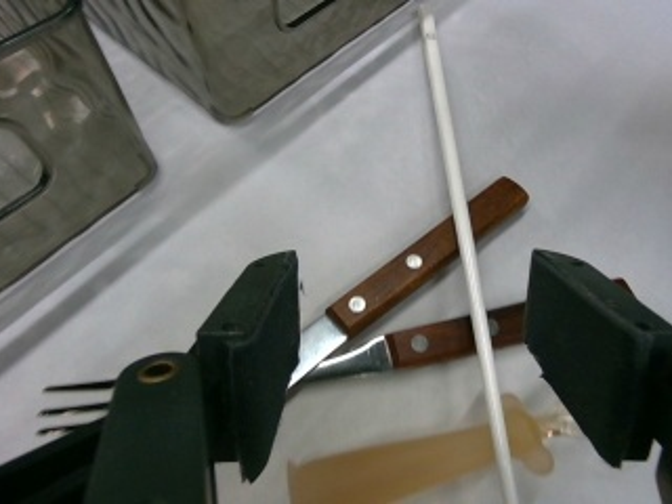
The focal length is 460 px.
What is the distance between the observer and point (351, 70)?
0.228m

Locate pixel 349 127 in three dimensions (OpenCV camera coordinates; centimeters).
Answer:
(0.7, -5.8, 21.2)

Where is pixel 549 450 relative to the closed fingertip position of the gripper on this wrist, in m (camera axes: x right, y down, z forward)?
(0.046, 0.054, 0.022)

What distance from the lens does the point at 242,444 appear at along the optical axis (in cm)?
7.1

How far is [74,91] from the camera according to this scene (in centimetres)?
14.2

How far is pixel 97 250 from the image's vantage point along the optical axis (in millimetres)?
181

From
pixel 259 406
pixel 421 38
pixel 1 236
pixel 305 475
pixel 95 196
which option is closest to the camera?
pixel 259 406

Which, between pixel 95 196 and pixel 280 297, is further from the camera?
pixel 95 196

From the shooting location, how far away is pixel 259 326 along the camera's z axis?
73 millimetres

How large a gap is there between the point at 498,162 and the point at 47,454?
0.193 m

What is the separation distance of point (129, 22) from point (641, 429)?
0.753 feet

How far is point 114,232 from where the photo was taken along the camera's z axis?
18.5 cm

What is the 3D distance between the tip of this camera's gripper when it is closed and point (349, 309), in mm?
51

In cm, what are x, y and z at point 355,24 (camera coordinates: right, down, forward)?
(1.0, -11.4, 22.8)

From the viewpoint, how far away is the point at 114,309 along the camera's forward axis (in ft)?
0.561

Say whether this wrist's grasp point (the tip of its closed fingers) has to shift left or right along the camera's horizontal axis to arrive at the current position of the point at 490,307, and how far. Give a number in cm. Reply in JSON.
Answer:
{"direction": "right", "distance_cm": 4.0}

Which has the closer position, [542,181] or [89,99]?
[89,99]

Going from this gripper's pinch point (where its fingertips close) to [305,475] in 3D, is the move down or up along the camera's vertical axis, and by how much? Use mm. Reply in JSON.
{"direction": "down", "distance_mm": 58}

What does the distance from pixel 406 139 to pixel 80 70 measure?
5.02 inches

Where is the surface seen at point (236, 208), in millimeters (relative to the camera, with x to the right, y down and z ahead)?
(-40, -18, 191)

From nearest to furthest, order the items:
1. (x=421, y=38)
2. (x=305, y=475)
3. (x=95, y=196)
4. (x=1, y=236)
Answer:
(x=305, y=475)
(x=1, y=236)
(x=95, y=196)
(x=421, y=38)

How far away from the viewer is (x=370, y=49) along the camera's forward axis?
235 millimetres

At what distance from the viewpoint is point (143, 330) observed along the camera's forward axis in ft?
0.549

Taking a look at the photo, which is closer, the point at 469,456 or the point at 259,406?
the point at 259,406

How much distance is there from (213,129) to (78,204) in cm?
6.5

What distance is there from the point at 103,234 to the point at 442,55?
0.181m

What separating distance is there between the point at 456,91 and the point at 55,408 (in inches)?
8.34
